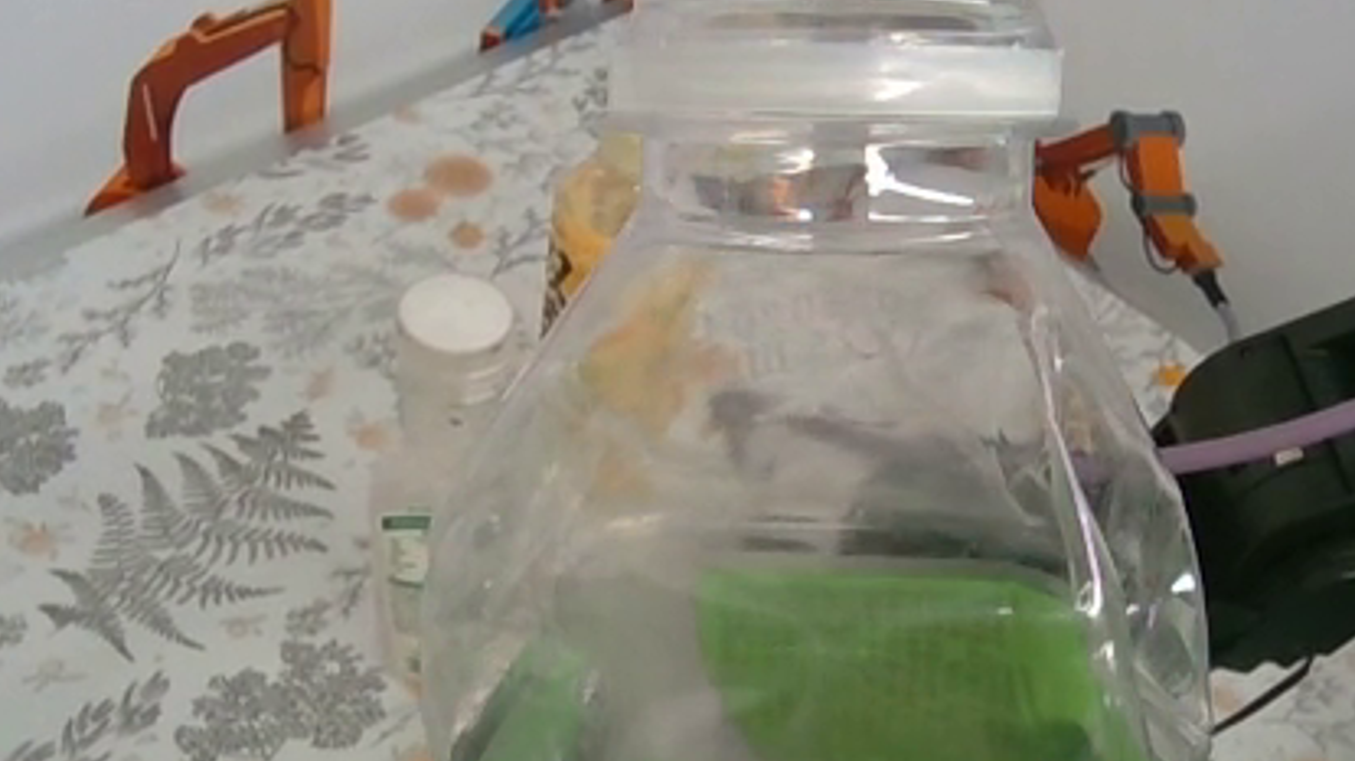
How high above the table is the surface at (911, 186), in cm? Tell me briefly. Relative to the table, the height of the surface at (911, 186) is 45.9 centimetres.
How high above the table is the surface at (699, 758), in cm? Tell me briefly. Measured up from the table, the surface at (699, 758) is at 43.8 centimetres.
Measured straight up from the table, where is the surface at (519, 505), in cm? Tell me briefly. The surface at (519, 505) is 44.0 centimetres above the table.
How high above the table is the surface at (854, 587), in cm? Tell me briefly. The surface at (854, 587) is 44.7 centimetres above the table.
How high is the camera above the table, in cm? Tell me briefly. The lens's height over the table is 51.0 centimetres.
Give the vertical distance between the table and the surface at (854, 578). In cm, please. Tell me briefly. Relative to the table, the height of the surface at (854, 578) is 44.7 centimetres.
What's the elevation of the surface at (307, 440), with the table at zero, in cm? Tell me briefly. Measured up from the table, the surface at (307, 440) is at 0.0 centimetres.
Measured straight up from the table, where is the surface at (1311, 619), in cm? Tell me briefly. The surface at (1311, 619) is 26.2 centimetres above the table.
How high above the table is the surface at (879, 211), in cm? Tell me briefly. Relative to the table, the height of the surface at (879, 211) is 45.7 centimetres.
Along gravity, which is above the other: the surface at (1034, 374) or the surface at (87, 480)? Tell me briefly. Of the surface at (1034, 374) and the surface at (87, 480), the surface at (1034, 374) is higher.
